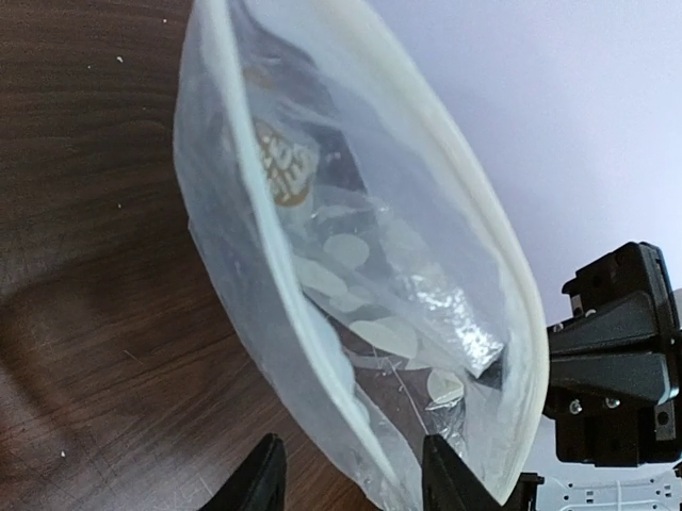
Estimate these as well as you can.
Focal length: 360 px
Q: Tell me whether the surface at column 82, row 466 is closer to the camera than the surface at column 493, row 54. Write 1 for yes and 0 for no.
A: 1
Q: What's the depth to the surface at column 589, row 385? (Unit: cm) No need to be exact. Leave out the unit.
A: 10
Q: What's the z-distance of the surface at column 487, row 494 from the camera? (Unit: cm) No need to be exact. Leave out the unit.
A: 6
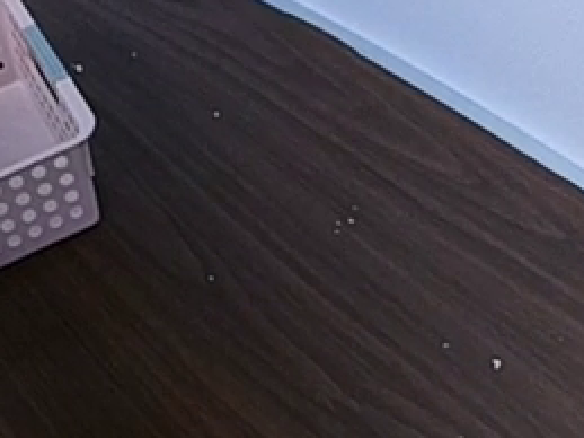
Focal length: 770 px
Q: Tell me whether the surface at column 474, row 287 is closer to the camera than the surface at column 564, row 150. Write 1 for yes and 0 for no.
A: 1
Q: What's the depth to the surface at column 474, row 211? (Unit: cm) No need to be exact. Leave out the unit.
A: 51
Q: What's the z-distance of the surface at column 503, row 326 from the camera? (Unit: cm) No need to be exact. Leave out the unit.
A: 45
